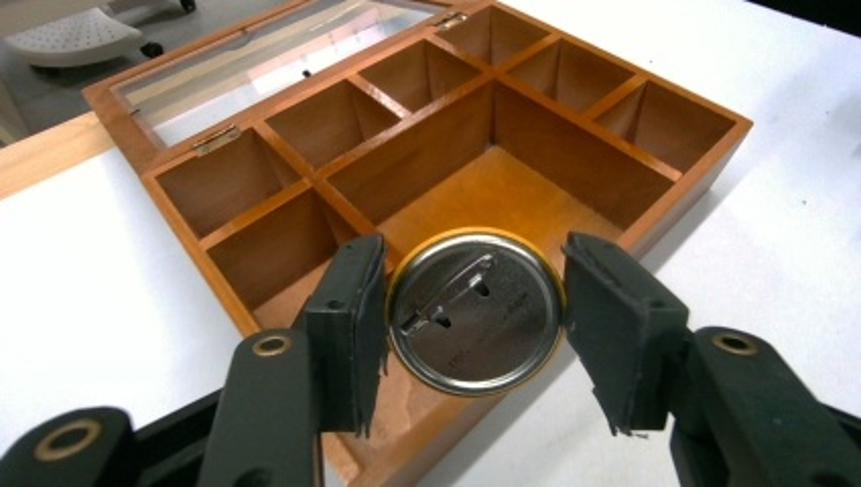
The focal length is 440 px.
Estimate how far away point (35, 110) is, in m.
1.393
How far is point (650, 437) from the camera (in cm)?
19.0
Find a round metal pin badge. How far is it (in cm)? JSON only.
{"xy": [474, 311], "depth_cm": 9.6}
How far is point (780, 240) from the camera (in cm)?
24.7
